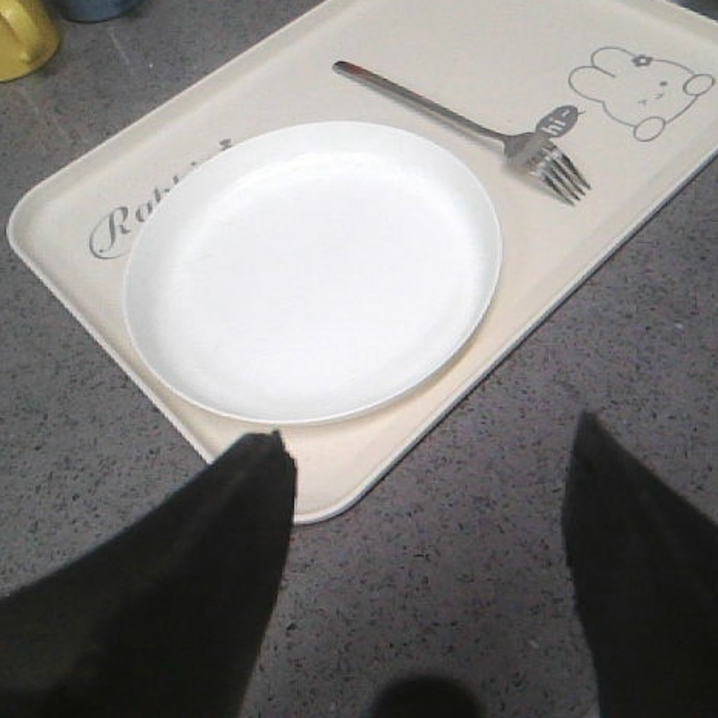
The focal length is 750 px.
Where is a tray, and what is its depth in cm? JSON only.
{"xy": [641, 85], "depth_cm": 44.1}
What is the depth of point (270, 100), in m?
0.47
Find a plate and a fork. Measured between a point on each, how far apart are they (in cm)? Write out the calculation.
Plate: at (313, 271), depth ~ 38.0 cm
Fork: at (532, 154), depth ~ 39.7 cm
Offset in the image plane ~ 12.9 cm
Depth offset = 39.7 - 38.0 = 1.7 cm
Distance = sqrt(offset in the image plane**2 + depth offset**2) = sqrt(12.9**2 + 1.7**2) = 13.0 cm
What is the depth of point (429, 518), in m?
0.31
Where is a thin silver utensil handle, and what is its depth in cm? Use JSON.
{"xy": [344, 67], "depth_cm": 47.2}
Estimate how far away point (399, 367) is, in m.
0.34
